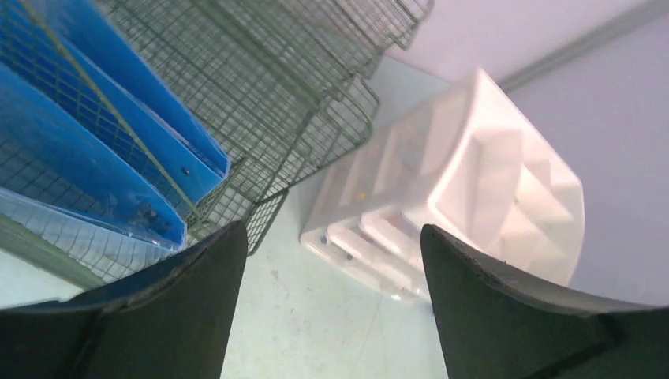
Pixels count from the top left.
Q: The surface at column 557, row 31 from the surface at column 375, row 111, distance? Use cm.
A: 43.5
Q: Quick check: how far is the surface at column 251, row 145 from the surface at column 522, row 350? Use cm.
A: 44.0
Q: Where along the depth axis is the surface at column 461, row 168, counting from the camera? Use cm.
A: 38.5
Q: What's the camera depth reading for the surface at column 557, row 31? Use cm.
A: 70.4
Q: In this photo, does the surface at column 251, row 145 lie less than 30 cm from the point the shot was taken from?
A: no
